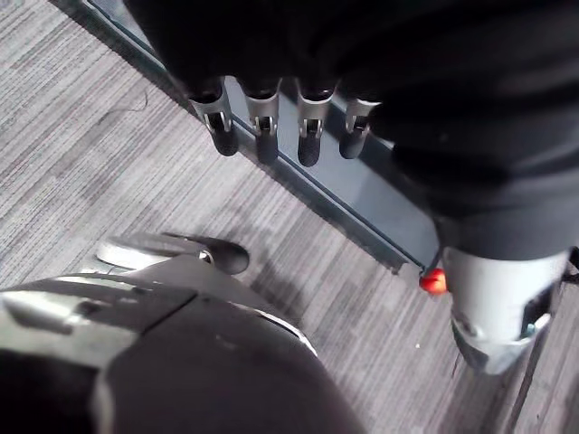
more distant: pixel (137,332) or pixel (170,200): pixel (170,200)
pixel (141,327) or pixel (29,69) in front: pixel (141,327)
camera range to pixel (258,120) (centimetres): 14.2
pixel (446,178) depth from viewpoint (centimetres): 6.7
